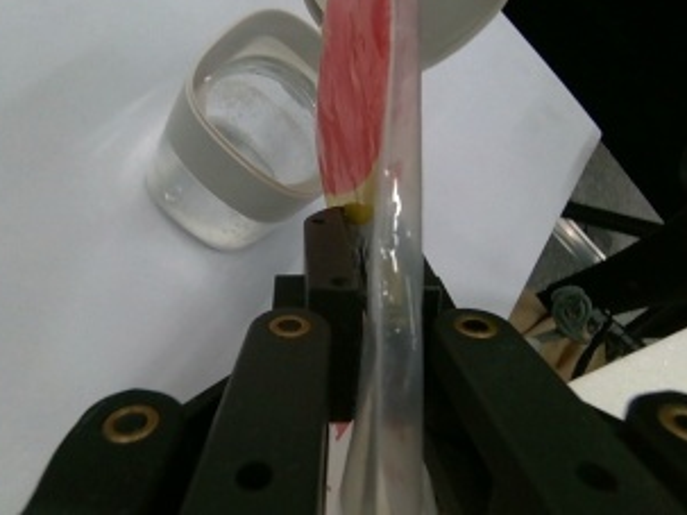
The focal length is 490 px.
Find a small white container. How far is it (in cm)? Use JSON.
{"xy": [232, 180], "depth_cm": 19.6}
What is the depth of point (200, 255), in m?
0.274
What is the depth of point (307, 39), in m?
0.217
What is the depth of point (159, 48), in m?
0.293
